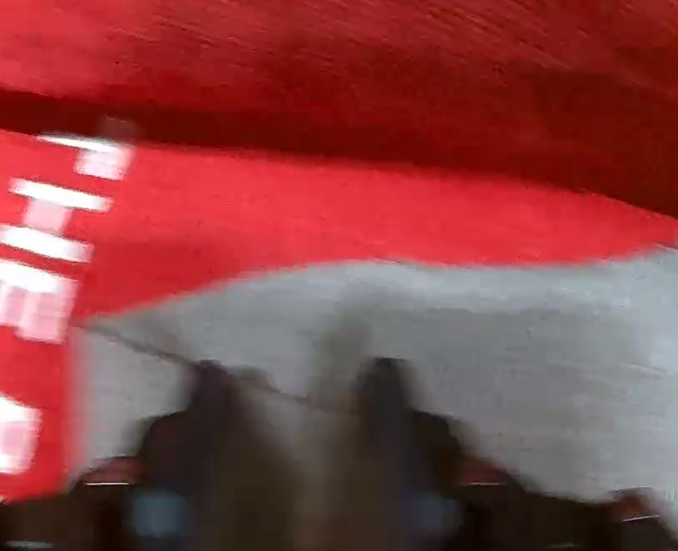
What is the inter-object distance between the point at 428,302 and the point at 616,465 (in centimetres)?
7.5

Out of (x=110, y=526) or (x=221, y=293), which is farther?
(x=221, y=293)

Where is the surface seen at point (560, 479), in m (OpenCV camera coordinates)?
(0.061, 0.056, 0.123)

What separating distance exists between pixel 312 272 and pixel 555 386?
0.253 ft

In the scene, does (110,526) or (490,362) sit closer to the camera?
(110,526)

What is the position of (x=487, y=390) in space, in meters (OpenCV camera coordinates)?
(0.040, 0.031, 0.132)

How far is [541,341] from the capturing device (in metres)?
0.14

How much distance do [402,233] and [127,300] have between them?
8.6 centimetres

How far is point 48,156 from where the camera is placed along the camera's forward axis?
160 mm

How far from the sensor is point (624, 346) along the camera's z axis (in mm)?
137

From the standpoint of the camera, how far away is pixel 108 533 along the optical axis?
0.07 m

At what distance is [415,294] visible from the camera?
0.14 metres

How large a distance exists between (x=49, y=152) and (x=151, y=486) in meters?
0.14

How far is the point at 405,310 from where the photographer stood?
0.14 meters

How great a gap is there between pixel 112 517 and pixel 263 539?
5.8 cm

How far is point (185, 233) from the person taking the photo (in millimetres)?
154

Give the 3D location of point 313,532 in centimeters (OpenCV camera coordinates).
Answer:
(-0.5, 6.6, 12.0)

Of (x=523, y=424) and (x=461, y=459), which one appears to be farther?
(x=523, y=424)

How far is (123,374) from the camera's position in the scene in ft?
0.45

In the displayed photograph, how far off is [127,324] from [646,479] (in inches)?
6.38

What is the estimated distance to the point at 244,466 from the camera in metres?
0.13
